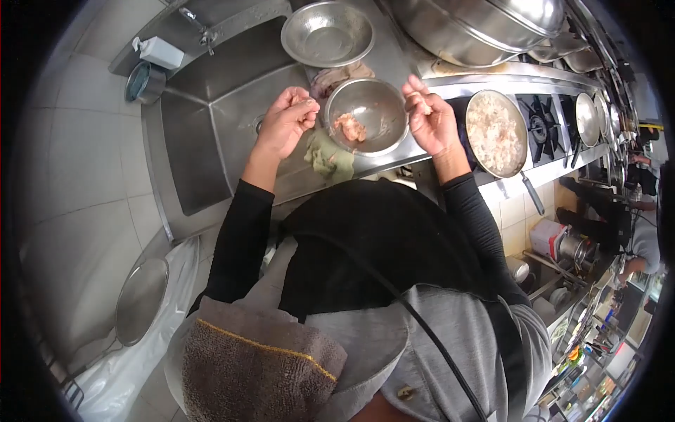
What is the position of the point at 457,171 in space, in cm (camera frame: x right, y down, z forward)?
(20.0, -7.8, 34.2)

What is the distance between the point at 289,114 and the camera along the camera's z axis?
320 mm

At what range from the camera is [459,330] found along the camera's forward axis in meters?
0.151

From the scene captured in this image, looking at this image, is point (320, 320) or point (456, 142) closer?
point (320, 320)

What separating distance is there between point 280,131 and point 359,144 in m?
0.240

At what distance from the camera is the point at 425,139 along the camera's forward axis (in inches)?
13.40

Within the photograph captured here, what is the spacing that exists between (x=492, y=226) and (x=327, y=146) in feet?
1.240

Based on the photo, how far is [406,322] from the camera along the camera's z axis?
165 millimetres

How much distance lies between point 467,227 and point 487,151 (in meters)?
0.385

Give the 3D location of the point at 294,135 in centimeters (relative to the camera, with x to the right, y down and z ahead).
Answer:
(-9.0, -14.2, 36.2)

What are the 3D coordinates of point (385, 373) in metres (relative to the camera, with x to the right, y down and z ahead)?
(0.030, 0.117, 0.127)

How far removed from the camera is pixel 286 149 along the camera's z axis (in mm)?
356

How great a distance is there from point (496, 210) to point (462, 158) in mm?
1417

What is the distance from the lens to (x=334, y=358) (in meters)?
0.128

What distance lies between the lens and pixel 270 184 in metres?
0.367

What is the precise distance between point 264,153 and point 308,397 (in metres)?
0.336

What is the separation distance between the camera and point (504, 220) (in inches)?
54.02

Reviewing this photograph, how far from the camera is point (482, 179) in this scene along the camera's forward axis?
0.599 meters

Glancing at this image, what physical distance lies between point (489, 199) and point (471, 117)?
1.168 meters
